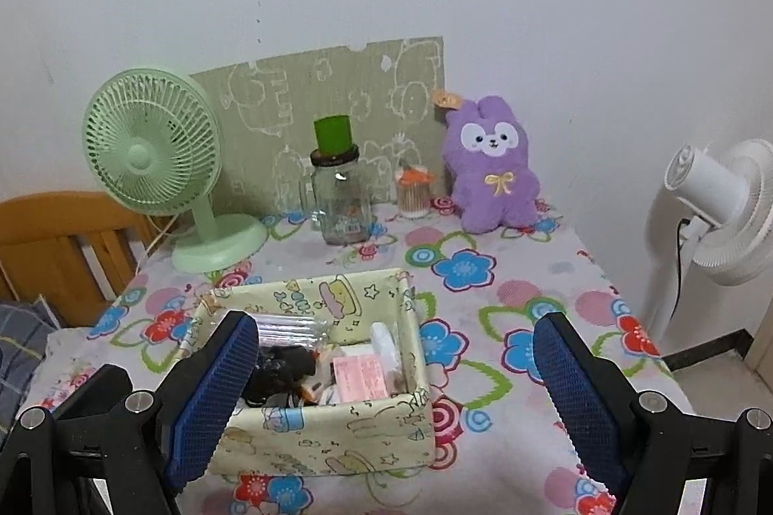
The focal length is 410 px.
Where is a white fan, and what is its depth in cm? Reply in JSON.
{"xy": [744, 198], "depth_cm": 53.6}
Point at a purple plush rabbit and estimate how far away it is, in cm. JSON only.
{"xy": [484, 146], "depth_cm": 60.1}
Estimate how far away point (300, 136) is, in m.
0.69
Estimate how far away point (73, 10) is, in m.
0.55
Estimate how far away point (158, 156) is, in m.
0.46
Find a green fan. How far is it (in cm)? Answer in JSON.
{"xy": [151, 128], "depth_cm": 44.4}
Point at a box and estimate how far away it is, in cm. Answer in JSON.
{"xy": [370, 435], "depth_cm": 24.7}
